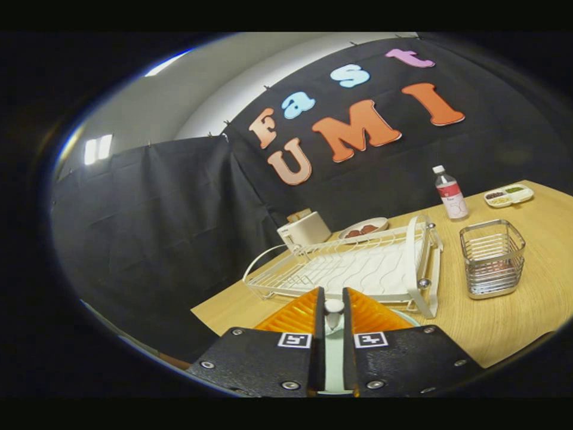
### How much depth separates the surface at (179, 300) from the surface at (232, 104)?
34.2 centimeters

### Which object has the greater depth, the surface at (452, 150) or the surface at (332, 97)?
The surface at (332, 97)

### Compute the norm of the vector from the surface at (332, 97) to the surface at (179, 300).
139.0 centimeters

